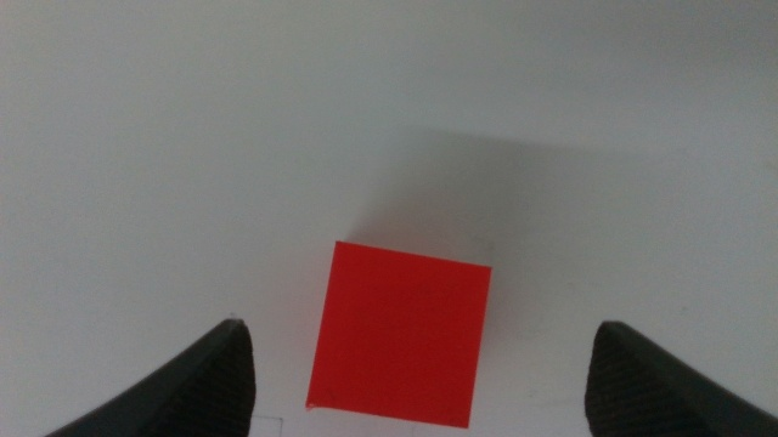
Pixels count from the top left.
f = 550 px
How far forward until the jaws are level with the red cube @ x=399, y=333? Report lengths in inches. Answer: Around 1.8 in
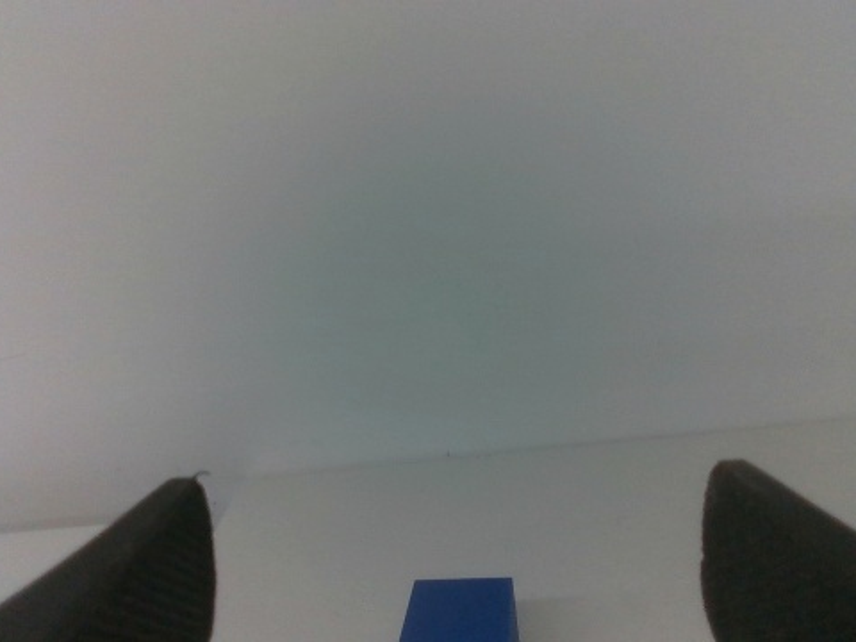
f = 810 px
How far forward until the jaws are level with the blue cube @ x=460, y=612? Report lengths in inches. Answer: Around 8.2 in
